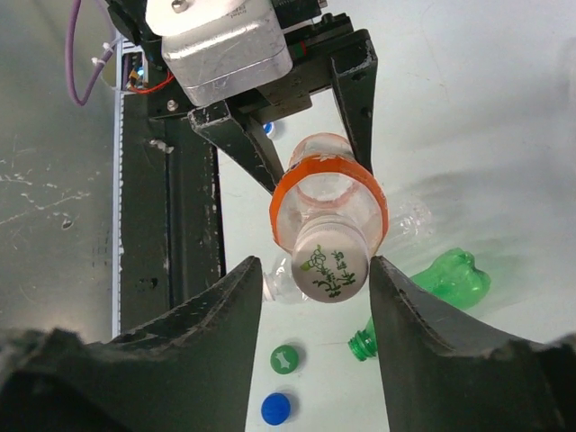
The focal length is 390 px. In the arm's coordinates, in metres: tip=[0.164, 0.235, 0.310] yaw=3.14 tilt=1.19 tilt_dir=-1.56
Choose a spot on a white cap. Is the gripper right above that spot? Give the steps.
White cap: pixel (330, 254)
Spot straight below the gripper: (314, 263)
Error right in the image ≈ 0.006 m
Error up in the image ≈ 0.002 m
Image right, in the arm's axes = (cos(yaw), sin(yaw)) = (cos(3.14), sin(3.14)) = (-1.000, 0.002)
Image up, in the arm's axes = (-sin(yaw), cos(yaw)) = (-0.002, -1.000)
Move = error right * image right + error up * image up = 0.006 * (-1.000, 0.002) + 0.002 * (-0.002, -1.000) = (-0.006, -0.002) m
Goal = tip + move = (0.164, 0.235) + (-0.006, -0.002) = (0.158, 0.233) m
Length of the move = sqrt((-0.006)^2 + (-0.002)^2) = 0.006 m
Lined up (within 0.02 m)? 0.006 < 0.02, so yes
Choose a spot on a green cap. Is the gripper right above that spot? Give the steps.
Green cap: pixel (285, 357)
Spot straight below the gripper: (314, 263)
Error right in the image ≈ -0.046 m
Error up in the image ≈ -0.045 m
Image right, in the arm's axes = (cos(yaw), sin(yaw)) = (cos(3.14), sin(3.14)) = (-1.000, 0.002)
Image up, in the arm's axes = (-sin(yaw), cos(yaw)) = (-0.002, -1.000)
Move = error right * image right + error up * image up = -0.046 * (-1.000, 0.002) + (-0.045) * (-0.002, -1.000) = (0.046, 0.045) m
Goal = tip + move = (0.164, 0.235) + (0.046, 0.045) = (0.210, 0.280) m
Length of the move = sqrt(0.046^2 + 0.045^2) = 0.064 m
Lined up (within 0.02 m)? 0.064 >= 0.02, so no
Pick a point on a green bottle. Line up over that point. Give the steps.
Green bottle: pixel (452, 279)
Spot straight below the gripper: (314, 263)
Error right in the image ≈ 0.127 m
Error up in the image ≈ 0.030 m (measured in the arm's xy plane; from this camera angle, the point appears below the landing spot)
Image right, in the arm's axes = (cos(yaw), sin(yaw)) = (cos(3.14), sin(3.14)) = (-1.000, 0.002)
Image up, in the arm's axes = (-sin(yaw), cos(yaw)) = (-0.002, -1.000)
Move = error right * image right + error up * image up = 0.127 * (-1.000, 0.002) + 0.030 * (-0.002, -1.000) = (-0.127, -0.030) m
Goal = tip + move = (0.164, 0.235) + (-0.127, -0.030) = (0.037, 0.205) m
Length of the move = sqrt((-0.127)^2 + (-0.030)^2) = 0.130 m
Lined up to begin with (within 0.02 m)? 0.130 >= 0.02, so no
